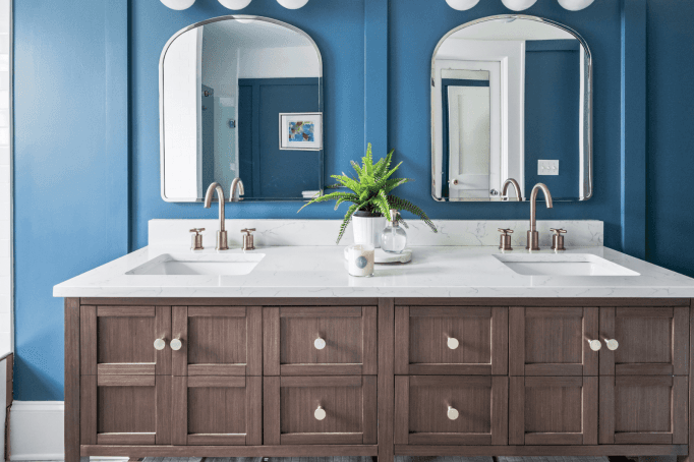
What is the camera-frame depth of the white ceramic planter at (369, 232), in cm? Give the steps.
Opposite edges: (369, 211), (369, 244)
True size across the line of sight: about 12.9 cm
Size in pixels = 244 - 211 = 33 px
Focal length: about 490 px
Depth = focal length * true size / size in pixels = 490 * 12.9 / 33 = 191.5 cm
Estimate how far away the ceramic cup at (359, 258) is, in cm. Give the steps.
Opposite edges: (359, 244), (359, 276)
True size across the line of sight: about 11.0 cm
Size in pixels = 276 - 244 = 32 px
Depth = focal length * true size / size in pixels = 490 * 11.0 / 32 = 168.4 cm
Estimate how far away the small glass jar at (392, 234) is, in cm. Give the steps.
Opposite edges: (394, 209), (393, 253)
True size across the line of sight: about 16.7 cm
Size in pixels = sqrt((394 - 393)^2 + (253 - 209)^2) = 44 px
Depth = focal length * true size / size in pixels = 490 * 16.7 / 44 = 186.0 cm
